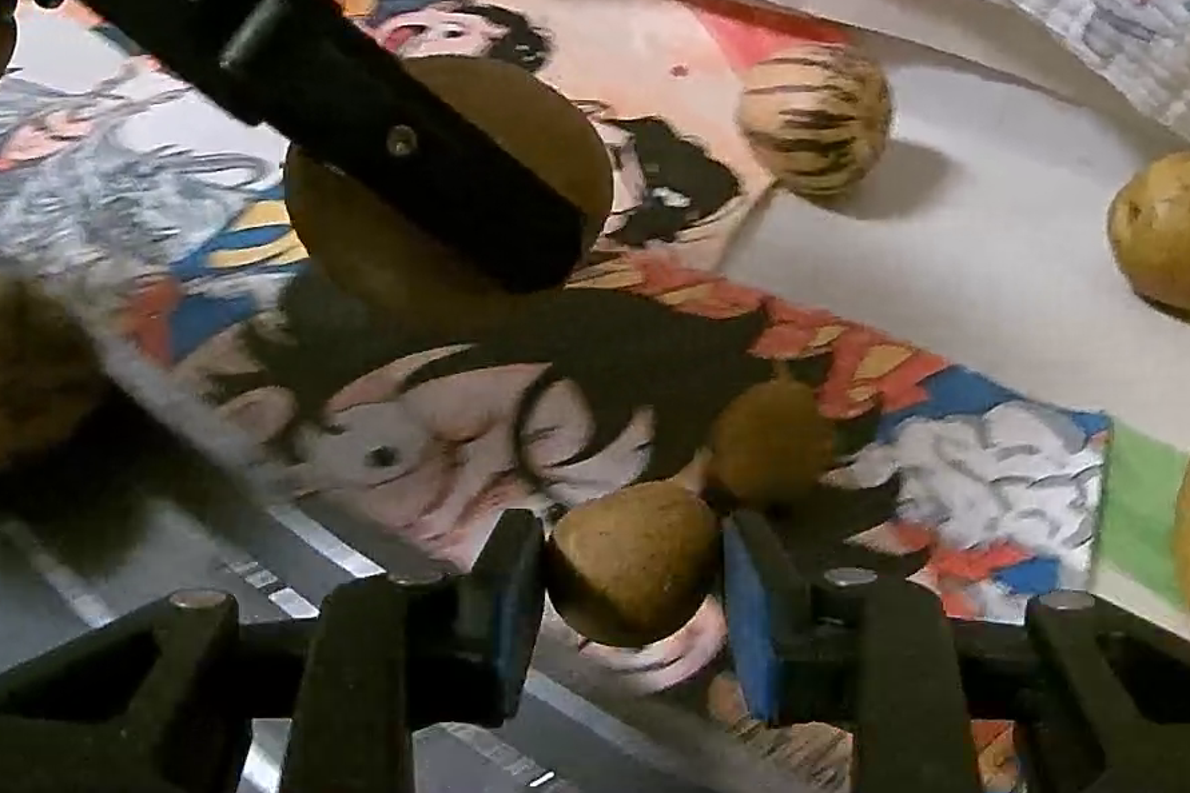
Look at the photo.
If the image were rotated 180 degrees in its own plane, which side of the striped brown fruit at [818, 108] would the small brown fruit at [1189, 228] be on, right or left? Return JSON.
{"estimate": "left"}
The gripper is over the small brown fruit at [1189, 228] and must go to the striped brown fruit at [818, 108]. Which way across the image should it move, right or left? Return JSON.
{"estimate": "left"}
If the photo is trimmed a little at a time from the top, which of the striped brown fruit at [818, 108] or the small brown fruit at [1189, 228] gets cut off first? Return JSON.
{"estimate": "the striped brown fruit"}
